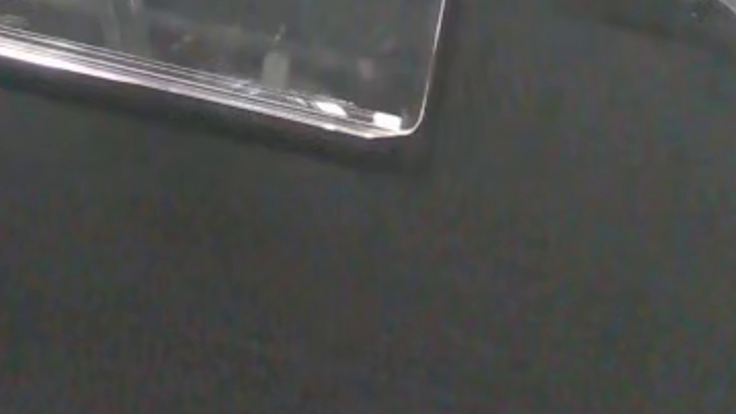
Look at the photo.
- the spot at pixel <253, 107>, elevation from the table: 0.0 in
